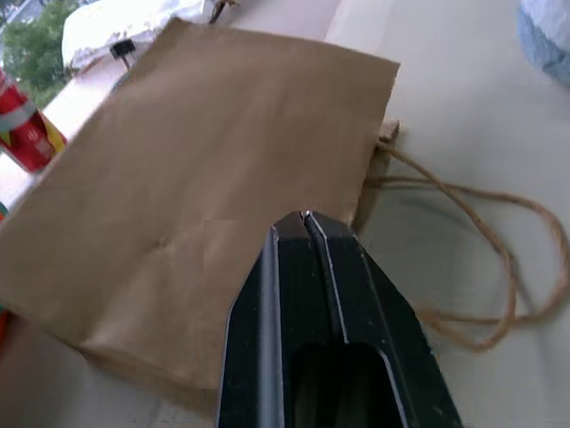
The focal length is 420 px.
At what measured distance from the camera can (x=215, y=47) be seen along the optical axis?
221mm

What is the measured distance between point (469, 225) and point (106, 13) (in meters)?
0.50

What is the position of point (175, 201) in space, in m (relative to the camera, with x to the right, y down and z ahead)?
(-0.044, -0.005, 0.166)

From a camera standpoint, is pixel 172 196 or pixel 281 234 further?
pixel 172 196

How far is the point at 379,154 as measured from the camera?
242mm

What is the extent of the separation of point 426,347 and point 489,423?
10.9 centimetres

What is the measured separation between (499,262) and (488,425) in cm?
6.8

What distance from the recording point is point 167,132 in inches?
7.05

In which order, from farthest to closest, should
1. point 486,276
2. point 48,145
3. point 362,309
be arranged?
point 48,145 → point 486,276 → point 362,309

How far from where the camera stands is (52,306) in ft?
0.46

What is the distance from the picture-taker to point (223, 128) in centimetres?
18.5

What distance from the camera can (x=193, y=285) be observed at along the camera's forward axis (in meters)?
0.15

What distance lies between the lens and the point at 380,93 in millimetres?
222

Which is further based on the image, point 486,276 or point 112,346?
point 486,276

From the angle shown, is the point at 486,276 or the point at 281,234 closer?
the point at 281,234

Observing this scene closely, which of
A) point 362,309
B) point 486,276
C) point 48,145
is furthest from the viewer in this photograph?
point 48,145

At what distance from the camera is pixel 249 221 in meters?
0.16

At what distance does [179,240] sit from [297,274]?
10.0cm

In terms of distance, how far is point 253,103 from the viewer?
0.19 meters

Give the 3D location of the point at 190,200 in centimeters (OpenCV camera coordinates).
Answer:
(-3.8, -0.6, 16.7)

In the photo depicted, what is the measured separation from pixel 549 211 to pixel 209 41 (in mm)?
190

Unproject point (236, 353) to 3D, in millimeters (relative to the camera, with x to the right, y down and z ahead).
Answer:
(-7, 20, 61)

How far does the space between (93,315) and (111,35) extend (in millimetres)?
442
